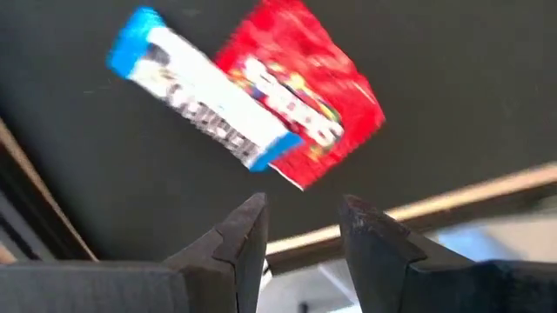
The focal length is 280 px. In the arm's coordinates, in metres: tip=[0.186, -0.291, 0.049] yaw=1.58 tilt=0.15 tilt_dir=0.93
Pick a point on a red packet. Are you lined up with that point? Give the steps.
Red packet: pixel (305, 91)
Going straight down, the gripper lands at: (288, 155)
Error right in the image ≈ 0.008 m
Error up in the image ≈ 0.035 m
Image right, in the arm's axes = (cos(yaw), sin(yaw)) = (cos(1.58), sin(1.58)) = (-0.009, 1.000)
Image up, in the arm's axes = (-sin(yaw), cos(yaw)) = (-1.000, -0.009)
Move = error right * image right + error up * image up = 0.008 * (-0.009, 1.000) + 0.035 * (-1.000, -0.009) = (-0.035, 0.008) m
Goal = tip + move = (0.186, -0.291) + (-0.035, 0.008) = (0.151, -0.283) m
Distance to move = sqrt((-0.035)^2 + 0.008^2) = 0.036 m
Lined up (within 0.02 m)? 0.036 >= 0.02, so no
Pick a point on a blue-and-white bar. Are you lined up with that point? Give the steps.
Blue-and-white bar: pixel (200, 91)
Going straight down, the gripper lands at: (288, 155)
Error right in the image ≈ -0.043 m
Error up in the image ≈ 0.036 m
Image right, in the arm's axes = (cos(yaw), sin(yaw)) = (cos(1.58), sin(1.58)) = (-0.009, 1.000)
Image up, in the arm's axes = (-sin(yaw), cos(yaw)) = (-1.000, -0.009)
Move = error right * image right + error up * image up = -0.043 * (-0.009, 1.000) + 0.036 * (-1.000, -0.009) = (-0.036, -0.043) m
Goal = tip + move = (0.186, -0.291) + (-0.036, -0.043) = (0.150, -0.334) m
Distance to move = sqrt((-0.036)^2 + (-0.043)^2) = 0.056 m
Lined up (within 0.02 m)? 0.056 >= 0.02, so no
